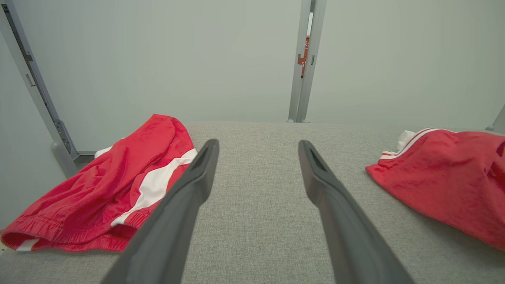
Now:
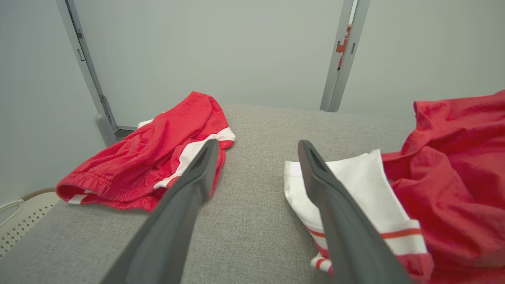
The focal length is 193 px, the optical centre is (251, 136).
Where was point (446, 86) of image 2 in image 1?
[397, 89]
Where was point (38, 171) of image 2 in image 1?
out of view
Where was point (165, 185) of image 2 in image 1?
[122, 222]
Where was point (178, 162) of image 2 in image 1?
[138, 193]
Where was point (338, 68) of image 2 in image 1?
[302, 76]
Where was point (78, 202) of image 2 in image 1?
[28, 248]
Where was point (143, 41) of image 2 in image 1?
[101, 61]
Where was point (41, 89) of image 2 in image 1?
out of view
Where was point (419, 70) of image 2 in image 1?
[373, 76]
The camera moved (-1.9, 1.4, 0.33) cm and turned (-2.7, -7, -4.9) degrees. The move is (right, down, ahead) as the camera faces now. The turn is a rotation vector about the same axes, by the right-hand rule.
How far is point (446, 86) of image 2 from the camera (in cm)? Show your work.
Match in image 1: (397, 89)
Lens distortion: too large to triangulate
Estimated depth ≈ 67.5 cm
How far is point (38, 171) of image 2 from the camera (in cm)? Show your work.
Match in image 1: out of view, so can't triangulate
Estimated depth ≈ 49.0 cm
